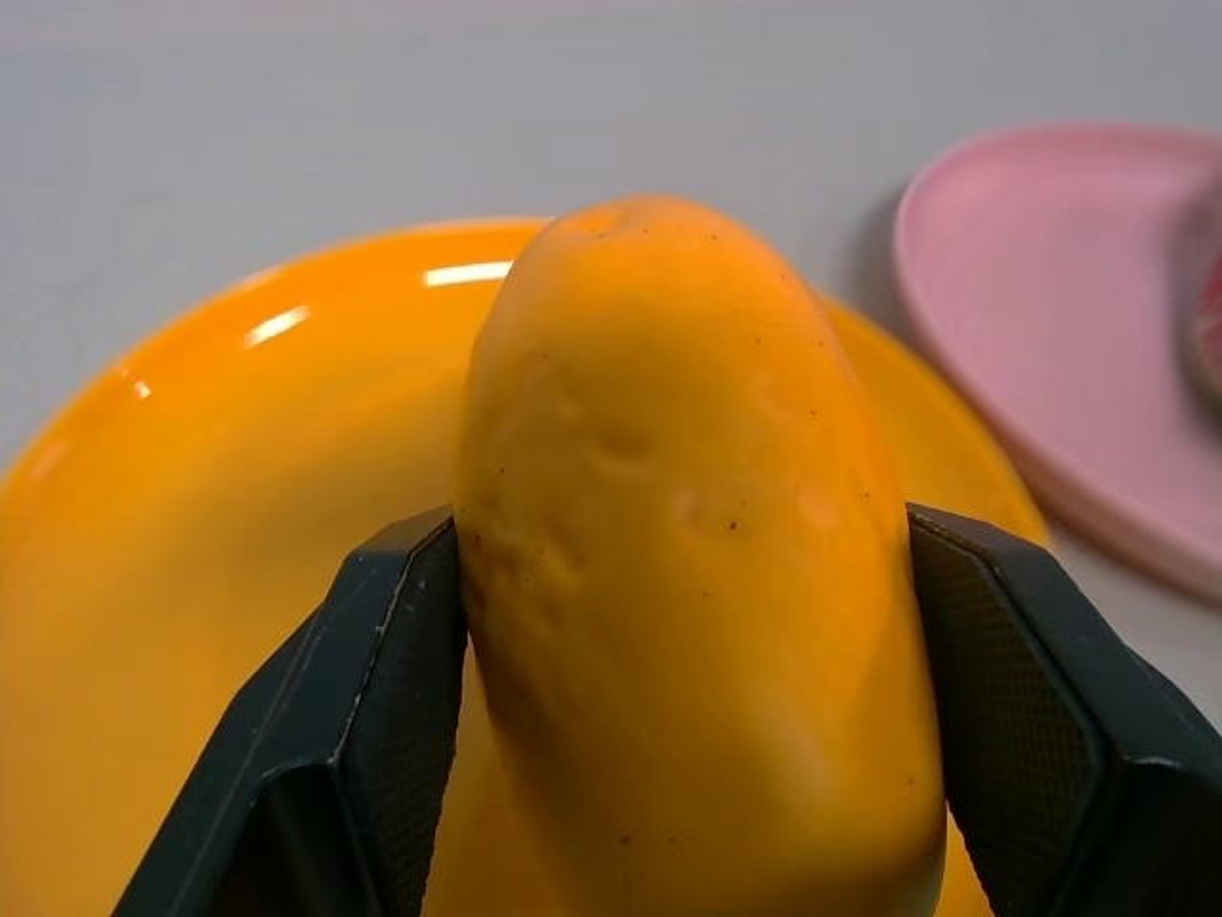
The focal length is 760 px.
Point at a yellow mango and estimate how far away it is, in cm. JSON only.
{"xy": [694, 616], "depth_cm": 6.9}
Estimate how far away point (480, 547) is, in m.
0.084
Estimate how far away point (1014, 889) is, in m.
0.066
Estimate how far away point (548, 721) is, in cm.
7.5
